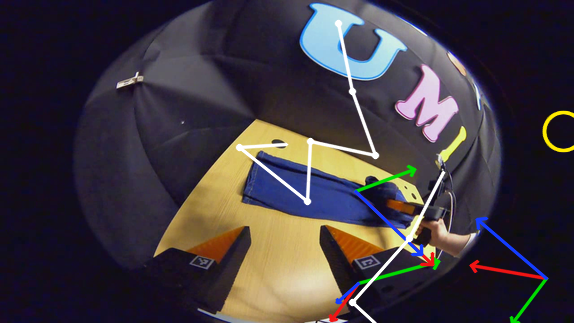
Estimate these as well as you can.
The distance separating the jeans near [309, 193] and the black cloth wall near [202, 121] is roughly 50 centimetres.
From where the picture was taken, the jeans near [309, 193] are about 38 centimetres away.
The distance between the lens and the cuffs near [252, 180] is 35 centimetres.
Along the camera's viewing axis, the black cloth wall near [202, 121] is 48 centimetres out.
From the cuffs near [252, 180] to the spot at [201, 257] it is 28 centimetres.
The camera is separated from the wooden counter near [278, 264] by 21 centimetres.
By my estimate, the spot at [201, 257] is 7 centimetres from the camera.
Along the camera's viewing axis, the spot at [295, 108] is 49 centimetres out.
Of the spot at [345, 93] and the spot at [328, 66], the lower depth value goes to the spot at [328, 66].
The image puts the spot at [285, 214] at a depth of 31 centimetres.
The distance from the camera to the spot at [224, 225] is 24 centimetres.
